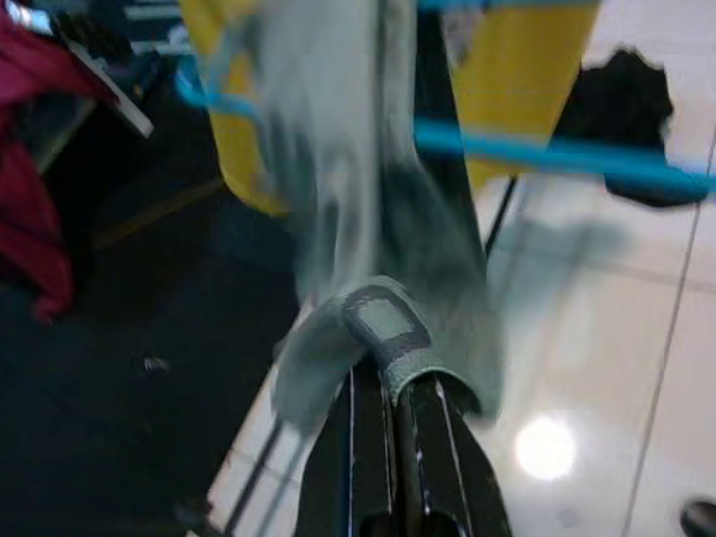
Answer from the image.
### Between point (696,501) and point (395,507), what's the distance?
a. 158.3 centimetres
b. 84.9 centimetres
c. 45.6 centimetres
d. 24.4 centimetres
b

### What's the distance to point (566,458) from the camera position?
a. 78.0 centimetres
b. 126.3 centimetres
a

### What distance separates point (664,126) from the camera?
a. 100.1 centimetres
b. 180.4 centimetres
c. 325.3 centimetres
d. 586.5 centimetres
a

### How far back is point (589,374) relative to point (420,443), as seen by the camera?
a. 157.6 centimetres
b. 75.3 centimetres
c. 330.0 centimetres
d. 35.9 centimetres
b

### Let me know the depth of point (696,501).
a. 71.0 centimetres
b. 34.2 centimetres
a

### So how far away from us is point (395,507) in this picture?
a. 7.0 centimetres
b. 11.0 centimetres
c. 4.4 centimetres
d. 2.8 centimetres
a

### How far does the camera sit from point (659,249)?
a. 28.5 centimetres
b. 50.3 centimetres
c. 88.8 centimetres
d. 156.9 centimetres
c

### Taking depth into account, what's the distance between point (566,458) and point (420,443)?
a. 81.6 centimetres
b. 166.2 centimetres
a

